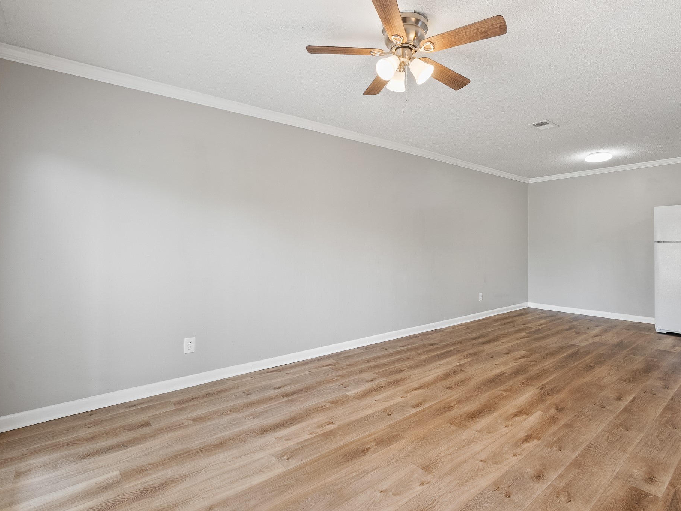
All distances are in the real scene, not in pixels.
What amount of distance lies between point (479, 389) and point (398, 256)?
203 centimetres

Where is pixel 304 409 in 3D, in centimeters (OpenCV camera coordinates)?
(-27, 113, 264)

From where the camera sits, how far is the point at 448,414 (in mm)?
2555

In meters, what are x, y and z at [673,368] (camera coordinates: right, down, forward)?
(3.24, 1.10, 3.52)

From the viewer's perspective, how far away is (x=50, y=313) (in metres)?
2.49

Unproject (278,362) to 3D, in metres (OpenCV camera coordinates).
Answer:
(-0.61, 1.07, 3.58)

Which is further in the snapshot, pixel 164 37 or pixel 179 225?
pixel 179 225

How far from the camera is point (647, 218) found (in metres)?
5.54

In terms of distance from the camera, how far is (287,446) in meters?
2.16

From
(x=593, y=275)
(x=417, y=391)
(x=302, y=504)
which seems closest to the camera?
(x=302, y=504)

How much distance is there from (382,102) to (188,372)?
2.92 metres

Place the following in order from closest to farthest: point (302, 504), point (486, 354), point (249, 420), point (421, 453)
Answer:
point (302, 504) < point (421, 453) < point (249, 420) < point (486, 354)

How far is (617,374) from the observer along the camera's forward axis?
337 centimetres

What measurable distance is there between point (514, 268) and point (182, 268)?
5758 mm

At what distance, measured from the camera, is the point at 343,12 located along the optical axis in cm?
206

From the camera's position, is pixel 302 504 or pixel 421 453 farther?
pixel 421 453

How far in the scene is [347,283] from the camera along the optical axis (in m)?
4.14

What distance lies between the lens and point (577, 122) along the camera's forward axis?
3746 mm

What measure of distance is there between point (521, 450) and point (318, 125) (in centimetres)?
332

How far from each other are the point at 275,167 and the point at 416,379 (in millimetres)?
2404

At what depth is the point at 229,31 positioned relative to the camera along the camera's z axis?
2.22 metres

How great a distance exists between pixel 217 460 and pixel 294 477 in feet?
1.56

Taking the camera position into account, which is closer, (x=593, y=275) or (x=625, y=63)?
(x=625, y=63)
